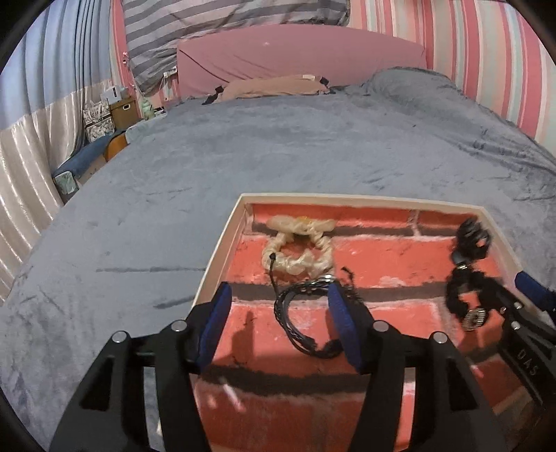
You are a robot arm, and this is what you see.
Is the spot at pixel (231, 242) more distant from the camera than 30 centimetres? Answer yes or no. No
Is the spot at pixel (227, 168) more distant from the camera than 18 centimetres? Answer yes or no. Yes
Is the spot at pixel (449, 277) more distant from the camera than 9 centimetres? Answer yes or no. Yes
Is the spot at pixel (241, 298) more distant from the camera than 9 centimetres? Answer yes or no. Yes
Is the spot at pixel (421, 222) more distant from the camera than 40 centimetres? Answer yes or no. No
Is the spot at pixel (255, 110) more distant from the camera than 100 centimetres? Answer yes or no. No
